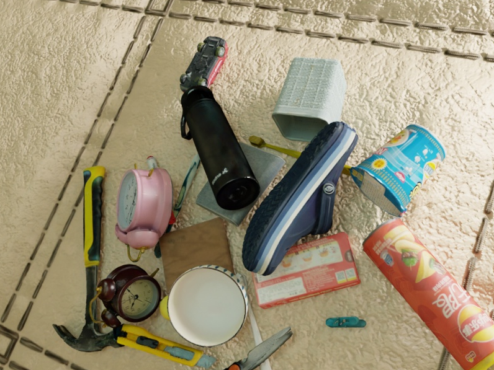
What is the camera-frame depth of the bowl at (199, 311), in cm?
83.9
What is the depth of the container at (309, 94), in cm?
89.7
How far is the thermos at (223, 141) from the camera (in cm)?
91.8
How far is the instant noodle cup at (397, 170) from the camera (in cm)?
81.1
